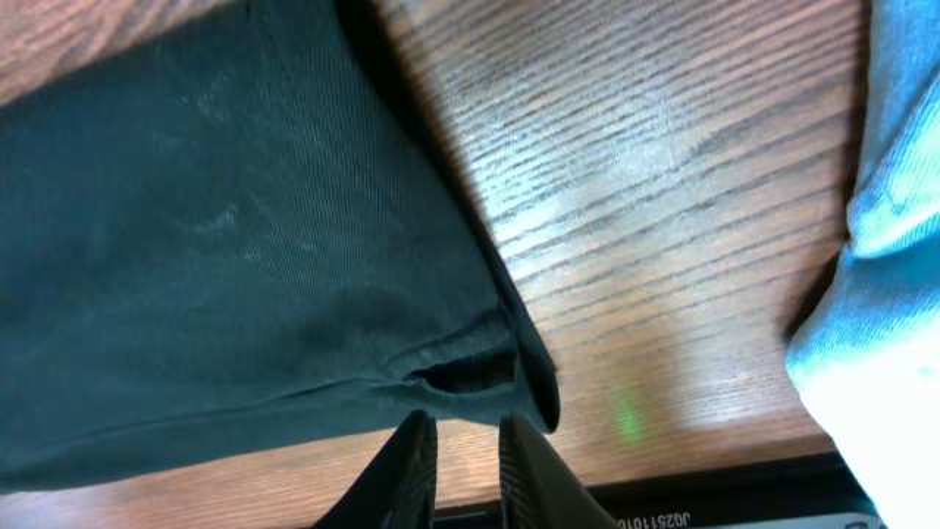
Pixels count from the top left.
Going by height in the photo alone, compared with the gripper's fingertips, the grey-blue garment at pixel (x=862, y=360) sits higher.
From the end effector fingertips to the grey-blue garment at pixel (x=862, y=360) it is 0.123 meters.
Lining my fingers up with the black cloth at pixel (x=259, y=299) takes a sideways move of 0.068 meters to the left.
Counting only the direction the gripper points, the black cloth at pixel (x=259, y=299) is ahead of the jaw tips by 0.064 meters.
